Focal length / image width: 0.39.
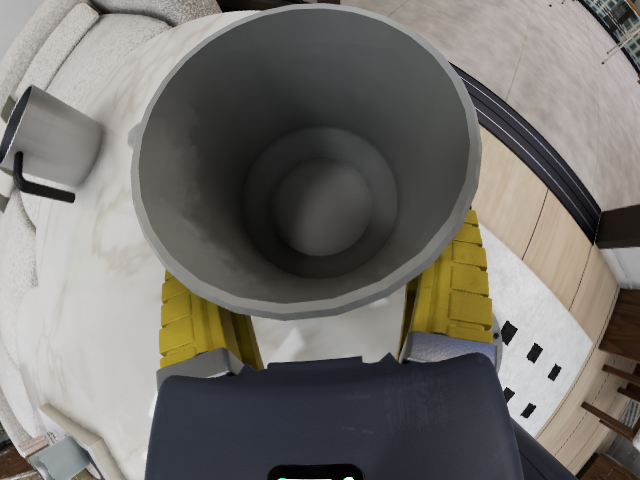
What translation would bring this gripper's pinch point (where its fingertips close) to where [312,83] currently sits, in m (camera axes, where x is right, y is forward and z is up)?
(-0.002, -0.032, 0.064)

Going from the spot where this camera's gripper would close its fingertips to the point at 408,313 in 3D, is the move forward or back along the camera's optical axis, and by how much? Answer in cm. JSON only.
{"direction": "back", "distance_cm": 4.9}

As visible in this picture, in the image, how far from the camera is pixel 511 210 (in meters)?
0.665

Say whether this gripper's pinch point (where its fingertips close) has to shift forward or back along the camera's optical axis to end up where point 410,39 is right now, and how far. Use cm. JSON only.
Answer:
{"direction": "back", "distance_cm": 8.4}

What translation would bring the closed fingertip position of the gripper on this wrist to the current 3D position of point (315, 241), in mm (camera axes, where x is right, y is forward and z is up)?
(-1, 26, -19)

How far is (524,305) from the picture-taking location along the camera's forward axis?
63.3 centimetres

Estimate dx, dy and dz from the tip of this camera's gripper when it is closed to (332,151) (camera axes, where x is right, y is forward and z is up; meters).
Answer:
(0.011, 0.027, 0.046)

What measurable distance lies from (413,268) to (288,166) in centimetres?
14.5

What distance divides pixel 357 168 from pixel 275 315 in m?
0.141

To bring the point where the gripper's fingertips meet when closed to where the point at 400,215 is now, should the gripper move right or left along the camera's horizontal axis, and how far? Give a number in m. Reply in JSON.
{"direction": "right", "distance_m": 0.048}

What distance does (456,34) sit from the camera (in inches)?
28.27

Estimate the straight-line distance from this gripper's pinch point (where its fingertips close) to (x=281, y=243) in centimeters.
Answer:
4.1

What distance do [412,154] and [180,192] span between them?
0.346 ft

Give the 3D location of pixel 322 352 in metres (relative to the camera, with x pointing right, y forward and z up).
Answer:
(0.002, 0.176, -0.085)

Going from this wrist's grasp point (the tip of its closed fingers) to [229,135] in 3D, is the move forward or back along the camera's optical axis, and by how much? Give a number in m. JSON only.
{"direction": "back", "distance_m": 0.025}

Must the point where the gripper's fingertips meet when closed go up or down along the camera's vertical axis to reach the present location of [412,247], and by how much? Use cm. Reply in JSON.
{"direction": "down", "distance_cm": 2.0}

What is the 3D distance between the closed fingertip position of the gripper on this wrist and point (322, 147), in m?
0.055

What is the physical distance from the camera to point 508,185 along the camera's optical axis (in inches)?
26.40

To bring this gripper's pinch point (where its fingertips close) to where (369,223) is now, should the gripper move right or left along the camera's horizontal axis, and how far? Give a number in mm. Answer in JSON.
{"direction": "right", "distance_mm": 36}

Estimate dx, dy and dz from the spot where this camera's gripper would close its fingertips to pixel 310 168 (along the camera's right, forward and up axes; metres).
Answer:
(-0.005, 0.031, 0.034)
